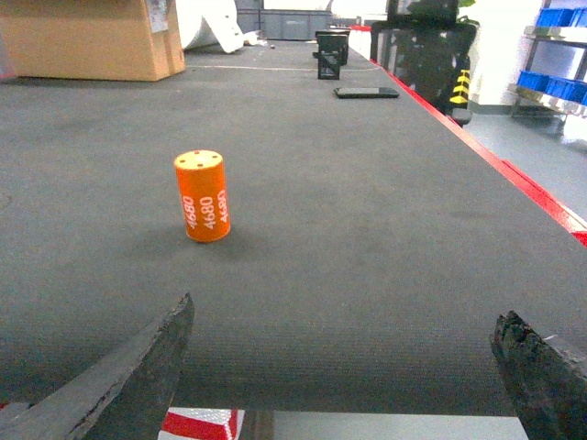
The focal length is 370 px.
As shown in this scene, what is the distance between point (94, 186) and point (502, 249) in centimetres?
49.0

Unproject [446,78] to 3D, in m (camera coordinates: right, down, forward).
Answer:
(0.706, -0.731, 1.785)

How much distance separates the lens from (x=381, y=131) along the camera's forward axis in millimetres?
731

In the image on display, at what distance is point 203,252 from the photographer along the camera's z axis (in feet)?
1.168

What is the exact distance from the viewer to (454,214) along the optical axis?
434mm

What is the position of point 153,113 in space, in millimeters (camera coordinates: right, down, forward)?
(-328, -257, 820)

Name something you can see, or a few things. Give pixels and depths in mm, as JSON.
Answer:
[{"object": "orange cap", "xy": [204, 196], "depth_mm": 342}]

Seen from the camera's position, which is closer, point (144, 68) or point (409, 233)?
point (409, 233)

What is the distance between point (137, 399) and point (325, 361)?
0.708ft

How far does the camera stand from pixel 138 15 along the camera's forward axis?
103.7 centimetres

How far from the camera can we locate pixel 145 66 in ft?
3.637

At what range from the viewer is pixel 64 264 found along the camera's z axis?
336mm

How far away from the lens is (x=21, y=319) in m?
0.286

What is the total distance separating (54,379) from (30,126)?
0.635 metres

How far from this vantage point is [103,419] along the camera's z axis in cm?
6.3

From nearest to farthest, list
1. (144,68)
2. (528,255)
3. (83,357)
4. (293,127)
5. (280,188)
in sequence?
(83,357) < (528,255) < (280,188) < (293,127) < (144,68)

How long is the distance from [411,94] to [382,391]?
0.966 meters

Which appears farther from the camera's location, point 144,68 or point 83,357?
point 144,68
